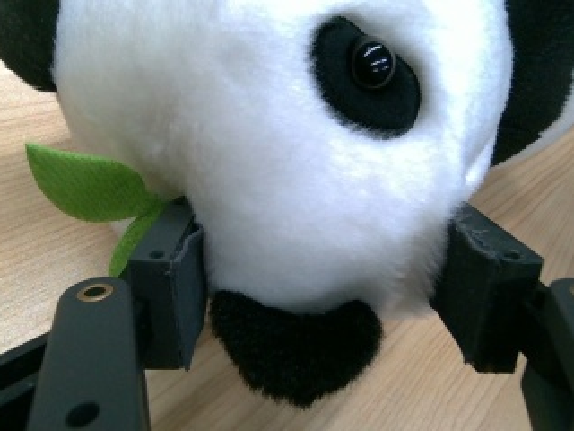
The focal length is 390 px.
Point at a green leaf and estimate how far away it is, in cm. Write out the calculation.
Position in the image: (94, 187)
Edges: (86, 220), (98, 157)
Span in pixels = √((98 - 86)² + (220 - 157)²) = 64 px
True span ≈ 1.6 cm
Distance = focal length × true span / span in pixels = 390 × 1.6 / 64 = 9.8 cm
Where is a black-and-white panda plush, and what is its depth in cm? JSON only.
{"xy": [325, 115], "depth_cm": 8.0}
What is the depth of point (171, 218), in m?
0.085
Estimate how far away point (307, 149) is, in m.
0.081
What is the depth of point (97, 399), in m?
0.048
